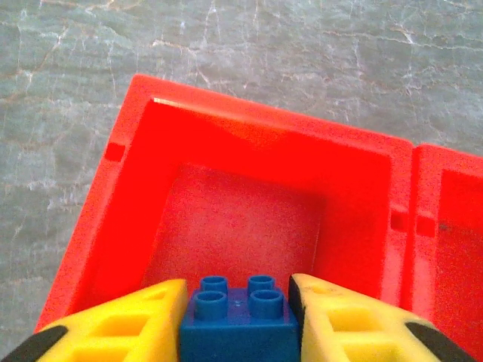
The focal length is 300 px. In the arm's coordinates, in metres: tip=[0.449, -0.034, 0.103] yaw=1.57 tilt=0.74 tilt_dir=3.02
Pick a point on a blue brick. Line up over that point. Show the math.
Blue brick: pixel (237, 328)
Spot straight below the gripper: (241, 291)
Error right in the picture: about -0.002 m
Error up in the picture: about -0.008 m
Picture right, in the arm's axes = (cos(yaw), sin(yaw)) = (cos(1.57), sin(1.57)) = (0.001, 1.000)
Picture up, in the arm's axes = (-sin(yaw), cos(yaw)) = (-1.000, 0.001)
Move = error right * picture right + error up * picture up = -0.002 * (0.001, 1.000) + (-0.008) * (-1.000, 0.001) = (0.008, -0.002) m
Goal = tip + move = (0.449, -0.034) + (0.008, -0.002) = (0.457, -0.036) m
Distance to move = sqrt(0.008^2 + (-0.002)^2) = 0.008 m
Already lined up (within 0.02 m)? 0.008 < 0.02, so yes
